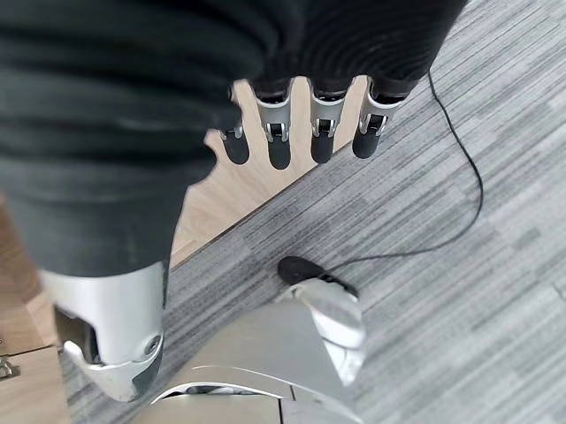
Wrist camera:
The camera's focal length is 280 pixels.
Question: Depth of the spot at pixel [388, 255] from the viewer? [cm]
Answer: 61.7

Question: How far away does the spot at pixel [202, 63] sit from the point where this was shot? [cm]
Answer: 5.4

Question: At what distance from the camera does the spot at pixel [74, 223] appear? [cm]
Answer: 6.2

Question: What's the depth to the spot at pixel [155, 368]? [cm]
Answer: 12.9

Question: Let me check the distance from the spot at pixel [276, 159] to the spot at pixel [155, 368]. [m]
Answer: 0.135

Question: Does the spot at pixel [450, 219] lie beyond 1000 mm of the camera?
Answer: no

